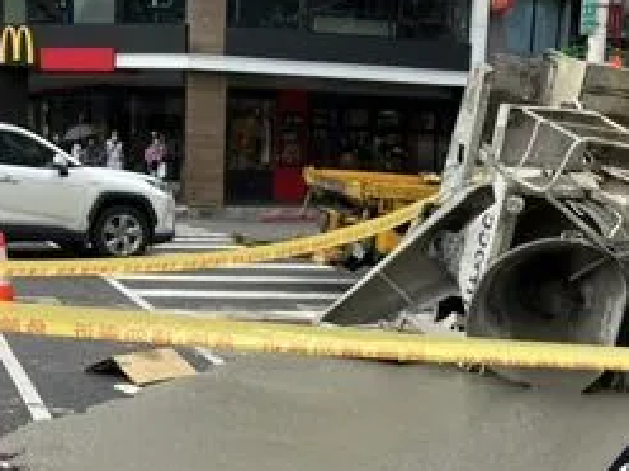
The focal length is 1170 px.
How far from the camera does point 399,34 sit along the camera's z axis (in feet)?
94.1

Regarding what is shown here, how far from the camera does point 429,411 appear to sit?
7279 mm

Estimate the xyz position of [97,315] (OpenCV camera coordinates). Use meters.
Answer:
(-1.07, 0.40, 5.78)

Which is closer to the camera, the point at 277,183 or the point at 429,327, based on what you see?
the point at 429,327

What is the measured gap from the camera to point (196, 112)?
2777 cm

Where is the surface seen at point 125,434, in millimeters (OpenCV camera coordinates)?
(-1062, 1120, 6526)

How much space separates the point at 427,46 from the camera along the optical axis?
28.6 meters

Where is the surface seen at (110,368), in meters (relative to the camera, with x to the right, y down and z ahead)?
(-1.44, 0.94, 8.24)

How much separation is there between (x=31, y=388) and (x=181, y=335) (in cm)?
289

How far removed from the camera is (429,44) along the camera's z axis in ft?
93.9

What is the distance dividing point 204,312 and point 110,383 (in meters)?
3.49

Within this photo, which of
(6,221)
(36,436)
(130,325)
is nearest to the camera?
(130,325)

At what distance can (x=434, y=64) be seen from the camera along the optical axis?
28.6 m

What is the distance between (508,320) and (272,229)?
16234 millimetres

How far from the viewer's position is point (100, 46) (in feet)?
92.4

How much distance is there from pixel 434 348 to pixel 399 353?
17 cm

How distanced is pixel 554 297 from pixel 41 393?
3.69 m

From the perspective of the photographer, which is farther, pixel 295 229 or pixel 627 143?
pixel 295 229

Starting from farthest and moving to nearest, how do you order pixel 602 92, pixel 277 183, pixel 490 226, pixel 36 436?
1. pixel 277 183
2. pixel 602 92
3. pixel 490 226
4. pixel 36 436

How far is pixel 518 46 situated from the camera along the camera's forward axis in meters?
30.8

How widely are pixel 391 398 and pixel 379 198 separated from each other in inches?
297

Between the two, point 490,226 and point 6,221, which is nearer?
point 490,226

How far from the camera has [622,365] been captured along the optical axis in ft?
16.7
